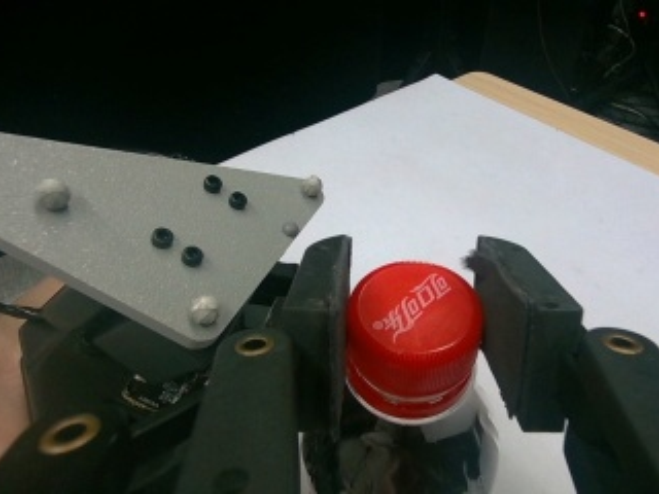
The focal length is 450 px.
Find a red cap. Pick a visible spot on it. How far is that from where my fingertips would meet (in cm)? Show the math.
Where the fingertips would meet: at (409, 280), depth ≈ 11.2 cm
Red cap: at (414, 334), depth ≈ 8.8 cm
Forward = object depth - fingertip depth = 8.8 - 11.2 = -2.4 cm
Right of the fingertips ≈ -0.1 cm
Down from the fingertips ≈ 0.9 cm
Straight-line distance = √(forward² + right² + down²) = √((-2.4)² + (-0.1)² + 0.9²) = 2.6 cm
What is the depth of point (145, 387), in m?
0.115
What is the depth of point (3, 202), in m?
0.078
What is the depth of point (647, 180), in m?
0.448
